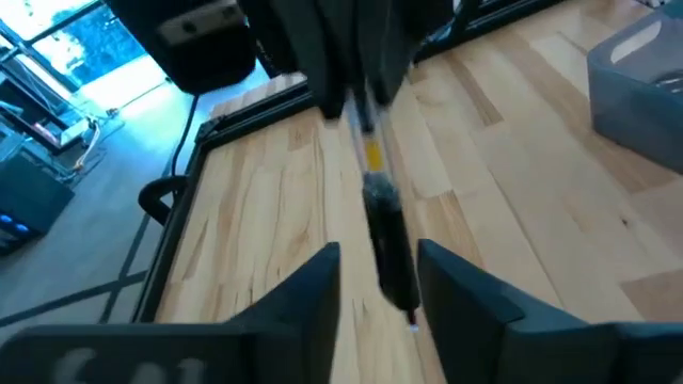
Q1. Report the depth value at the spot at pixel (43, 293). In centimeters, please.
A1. 225.1 centimeters

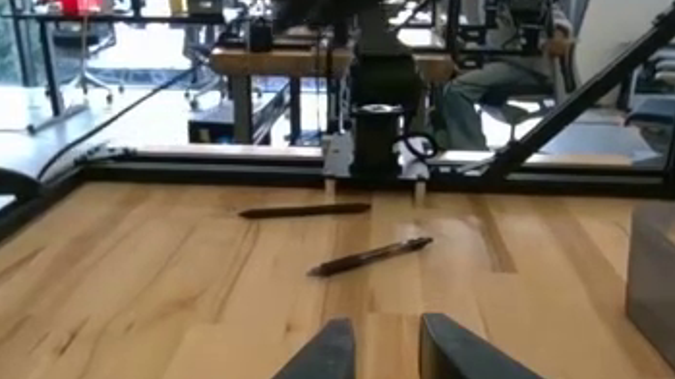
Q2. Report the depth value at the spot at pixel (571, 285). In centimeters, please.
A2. 52.7 centimeters

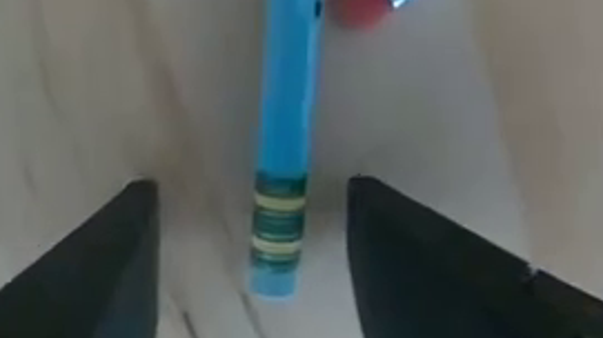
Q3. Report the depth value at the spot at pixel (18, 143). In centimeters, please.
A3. 9.9 centimeters

